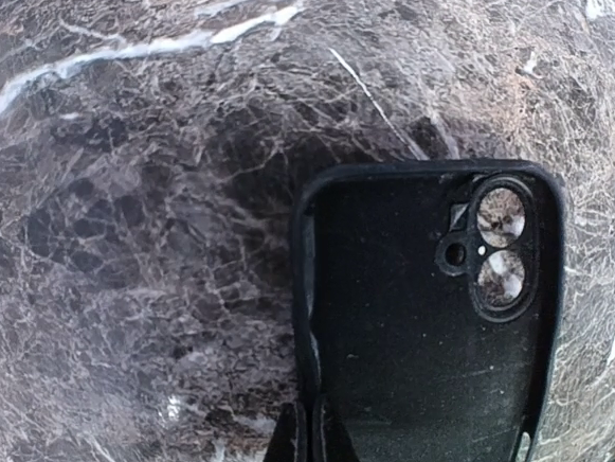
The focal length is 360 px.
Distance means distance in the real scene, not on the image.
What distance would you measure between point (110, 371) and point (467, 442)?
114 mm

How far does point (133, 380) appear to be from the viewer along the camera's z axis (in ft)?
0.30

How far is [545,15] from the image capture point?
9.7 cm

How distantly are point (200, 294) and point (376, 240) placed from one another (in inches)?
1.86

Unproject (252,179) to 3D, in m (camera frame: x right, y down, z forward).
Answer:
(-0.014, -0.013, 0.090)

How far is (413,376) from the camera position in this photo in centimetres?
9.3

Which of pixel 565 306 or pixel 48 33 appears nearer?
pixel 48 33

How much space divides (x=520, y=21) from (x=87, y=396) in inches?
7.35

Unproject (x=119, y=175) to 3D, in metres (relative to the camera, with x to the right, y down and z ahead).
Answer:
(-0.049, -0.014, 0.086)

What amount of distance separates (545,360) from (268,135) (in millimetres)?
115

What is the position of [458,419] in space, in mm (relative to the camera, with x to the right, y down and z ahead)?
(47, 59, 97)

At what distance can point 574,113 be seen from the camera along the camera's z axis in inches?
3.98

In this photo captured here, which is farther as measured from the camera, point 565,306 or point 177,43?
point 565,306

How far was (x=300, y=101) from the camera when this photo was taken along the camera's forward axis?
9.0 cm

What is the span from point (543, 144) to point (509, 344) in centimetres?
6.5

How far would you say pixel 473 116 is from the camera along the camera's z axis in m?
0.10

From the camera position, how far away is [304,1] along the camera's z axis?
0.09 metres

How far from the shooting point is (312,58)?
0.09 metres

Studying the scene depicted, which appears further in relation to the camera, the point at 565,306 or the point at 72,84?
the point at 565,306

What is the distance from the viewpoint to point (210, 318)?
0.302ft
